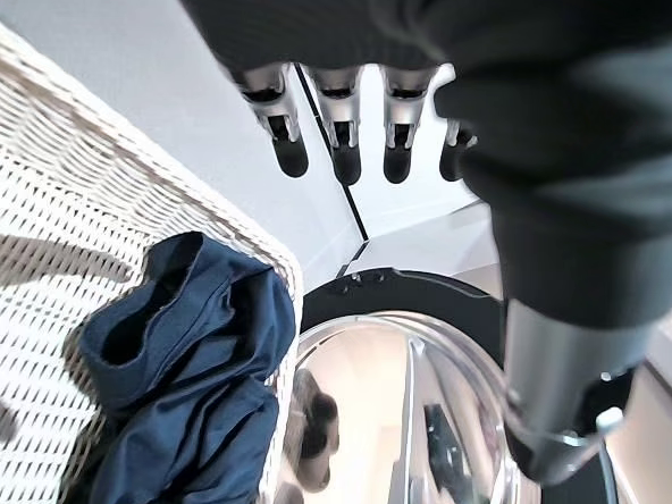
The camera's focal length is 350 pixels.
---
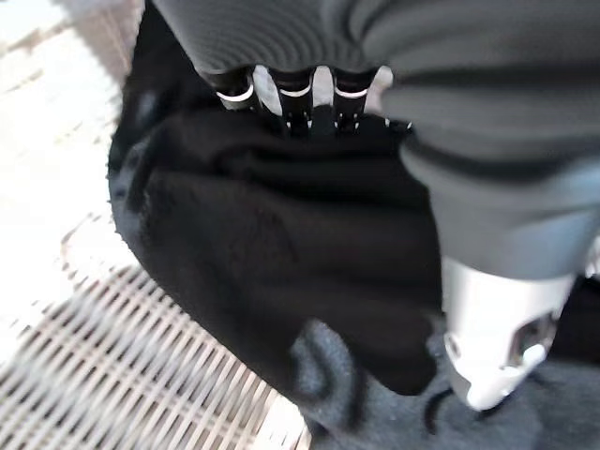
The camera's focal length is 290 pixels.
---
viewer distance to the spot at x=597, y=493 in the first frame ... 0.273m.
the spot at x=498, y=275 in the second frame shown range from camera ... 0.062m.
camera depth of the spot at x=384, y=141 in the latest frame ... 0.123m.
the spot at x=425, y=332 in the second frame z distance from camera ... 0.105m.
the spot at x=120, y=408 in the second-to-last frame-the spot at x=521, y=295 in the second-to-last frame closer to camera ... The spot at x=521, y=295 in the second-to-last frame.
